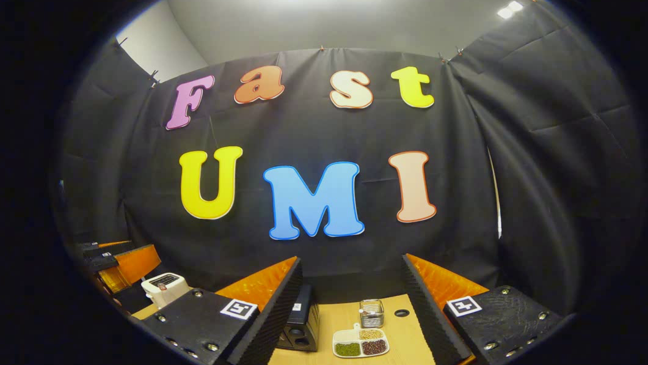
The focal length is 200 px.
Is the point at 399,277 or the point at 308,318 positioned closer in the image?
the point at 308,318

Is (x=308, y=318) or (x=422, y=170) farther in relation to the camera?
(x=422, y=170)

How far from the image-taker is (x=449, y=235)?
655mm

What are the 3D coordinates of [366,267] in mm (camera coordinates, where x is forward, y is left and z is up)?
(654, -150, -360)

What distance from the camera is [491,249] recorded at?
0.591 meters

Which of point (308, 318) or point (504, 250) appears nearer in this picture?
point (308, 318)

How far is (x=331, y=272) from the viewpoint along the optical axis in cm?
65.4

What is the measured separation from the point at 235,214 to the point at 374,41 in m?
1.644

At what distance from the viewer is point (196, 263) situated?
0.636 m

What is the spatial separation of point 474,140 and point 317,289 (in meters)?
0.982

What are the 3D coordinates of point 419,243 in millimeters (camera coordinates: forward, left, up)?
(657, -359, -269)

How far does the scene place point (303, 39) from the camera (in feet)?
3.950

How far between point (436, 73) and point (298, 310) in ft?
4.343

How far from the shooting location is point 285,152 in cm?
70.0

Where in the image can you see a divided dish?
[360, 342]

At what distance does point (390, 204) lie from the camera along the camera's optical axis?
67.8 cm

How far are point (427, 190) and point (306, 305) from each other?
0.616 meters

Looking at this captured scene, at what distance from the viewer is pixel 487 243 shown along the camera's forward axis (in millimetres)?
599
